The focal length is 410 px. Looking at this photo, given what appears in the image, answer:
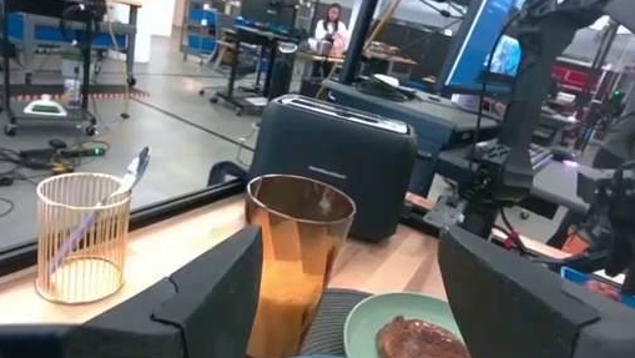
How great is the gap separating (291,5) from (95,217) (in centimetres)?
459.3

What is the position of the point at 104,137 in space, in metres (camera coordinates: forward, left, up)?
(3.155, 1.683, 0.326)

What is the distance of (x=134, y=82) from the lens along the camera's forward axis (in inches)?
190.75

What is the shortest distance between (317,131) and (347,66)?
75.2cm

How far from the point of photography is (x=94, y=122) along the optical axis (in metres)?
3.206

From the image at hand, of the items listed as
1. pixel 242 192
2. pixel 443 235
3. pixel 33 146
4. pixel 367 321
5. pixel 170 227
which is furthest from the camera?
pixel 33 146

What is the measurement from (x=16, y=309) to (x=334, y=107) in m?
0.463

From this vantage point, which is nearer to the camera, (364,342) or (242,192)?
(364,342)

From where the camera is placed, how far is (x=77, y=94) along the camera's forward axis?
11.032 ft

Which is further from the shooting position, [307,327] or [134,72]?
[134,72]

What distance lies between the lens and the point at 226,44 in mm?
5050

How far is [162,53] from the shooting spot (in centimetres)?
553.8

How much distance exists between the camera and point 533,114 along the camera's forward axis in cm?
62.7

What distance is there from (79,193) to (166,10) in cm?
562.4

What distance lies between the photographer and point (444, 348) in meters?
0.400

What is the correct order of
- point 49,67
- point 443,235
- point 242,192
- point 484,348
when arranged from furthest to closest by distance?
point 49,67, point 242,192, point 443,235, point 484,348

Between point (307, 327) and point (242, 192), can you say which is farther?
point (242, 192)

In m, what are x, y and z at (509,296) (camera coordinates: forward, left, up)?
(0.074, -0.035, -0.021)

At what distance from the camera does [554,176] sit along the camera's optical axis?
42.41 inches

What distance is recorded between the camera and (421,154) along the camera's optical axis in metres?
1.077

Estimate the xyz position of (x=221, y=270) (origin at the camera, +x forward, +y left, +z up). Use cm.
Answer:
(7.7, 1.8, -1.7)

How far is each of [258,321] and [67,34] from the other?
3431mm

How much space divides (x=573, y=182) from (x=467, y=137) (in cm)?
29.0
